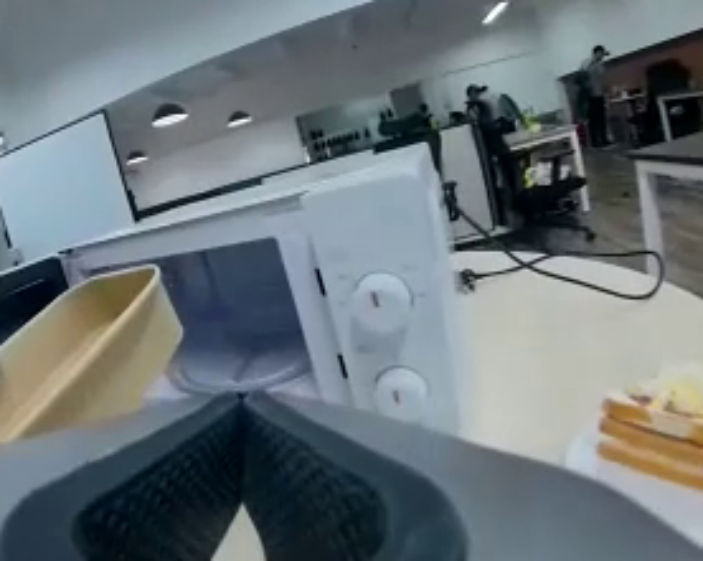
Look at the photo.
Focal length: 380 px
From the viewpoint of this photo, the spot at (19, 54) is 239 cm away.
Comparing how far the spot at (488, 26) and the spot at (338, 511) are from the camera, the farther is the spot at (488, 26).
The spot at (74, 201) appears at a camera distance of 201 cm.
